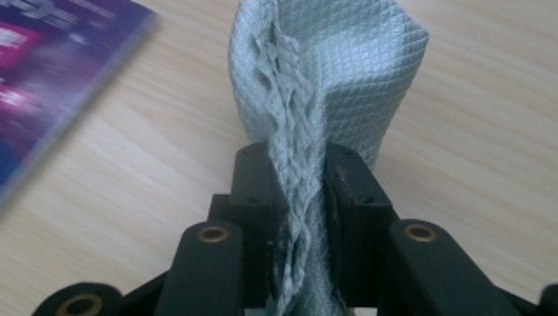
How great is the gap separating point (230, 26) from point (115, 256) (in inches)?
5.00

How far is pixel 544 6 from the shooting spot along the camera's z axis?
229mm

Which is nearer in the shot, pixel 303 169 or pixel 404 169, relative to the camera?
pixel 303 169

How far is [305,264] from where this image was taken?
80 mm

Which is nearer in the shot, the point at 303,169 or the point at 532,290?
the point at 303,169

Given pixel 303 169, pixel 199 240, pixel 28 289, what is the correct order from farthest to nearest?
pixel 28 289 > pixel 303 169 > pixel 199 240

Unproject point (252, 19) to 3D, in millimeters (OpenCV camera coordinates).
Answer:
(-7, -38, 102)

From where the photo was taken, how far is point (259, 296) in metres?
0.075

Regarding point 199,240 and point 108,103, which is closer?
point 199,240

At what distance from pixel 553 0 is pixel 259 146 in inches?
9.30

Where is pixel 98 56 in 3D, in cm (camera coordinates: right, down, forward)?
(-8.6, -4.8, 17.3)

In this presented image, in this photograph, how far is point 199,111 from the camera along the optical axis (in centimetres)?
17.6

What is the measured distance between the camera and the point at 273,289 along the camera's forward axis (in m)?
0.080

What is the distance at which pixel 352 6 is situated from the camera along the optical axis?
0.328 ft

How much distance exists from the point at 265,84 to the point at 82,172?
0.106 metres

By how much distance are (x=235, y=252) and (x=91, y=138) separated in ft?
0.430

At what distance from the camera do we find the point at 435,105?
191mm

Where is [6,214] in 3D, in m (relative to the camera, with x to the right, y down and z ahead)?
(-0.112, 0.023, 0.148)

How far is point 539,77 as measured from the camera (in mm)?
205

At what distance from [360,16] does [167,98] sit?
0.108 m

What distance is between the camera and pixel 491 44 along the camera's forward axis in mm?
212

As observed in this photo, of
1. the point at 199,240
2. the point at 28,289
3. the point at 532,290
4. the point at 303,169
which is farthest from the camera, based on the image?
the point at 532,290

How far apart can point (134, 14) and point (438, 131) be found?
16.2 centimetres
